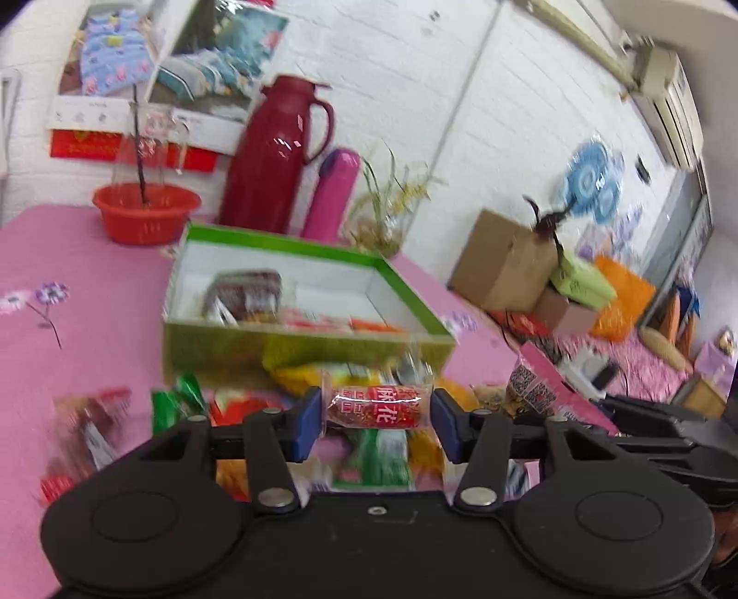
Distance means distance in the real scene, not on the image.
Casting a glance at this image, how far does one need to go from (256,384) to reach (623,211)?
66.99 inches

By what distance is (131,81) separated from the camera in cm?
36.4

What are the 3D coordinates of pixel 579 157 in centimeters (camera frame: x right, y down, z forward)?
(69.9, -54.9, 95.3)

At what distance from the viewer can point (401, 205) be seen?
1.819 ft

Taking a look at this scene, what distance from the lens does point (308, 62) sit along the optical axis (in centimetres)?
51.1

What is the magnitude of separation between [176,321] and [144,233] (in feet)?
0.94

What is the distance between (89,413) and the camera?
0.15 metres

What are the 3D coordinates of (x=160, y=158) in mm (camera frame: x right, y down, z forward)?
(-335, -242, 411)

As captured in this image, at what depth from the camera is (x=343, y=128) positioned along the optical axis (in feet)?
2.05

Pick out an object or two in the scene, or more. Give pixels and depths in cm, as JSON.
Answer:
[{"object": "red snack packet", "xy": [379, 408], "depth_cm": 13.6}]

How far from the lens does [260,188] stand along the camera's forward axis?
0.52 metres

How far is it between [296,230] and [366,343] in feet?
1.55

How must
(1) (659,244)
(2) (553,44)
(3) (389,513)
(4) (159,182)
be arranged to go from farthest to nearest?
(1) (659,244) → (2) (553,44) → (4) (159,182) → (3) (389,513)

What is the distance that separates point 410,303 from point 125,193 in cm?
46.4

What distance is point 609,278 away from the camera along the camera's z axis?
110.0 centimetres

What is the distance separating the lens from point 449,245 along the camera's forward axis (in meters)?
0.93

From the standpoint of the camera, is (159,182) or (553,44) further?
(553,44)

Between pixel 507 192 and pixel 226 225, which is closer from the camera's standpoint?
pixel 226 225
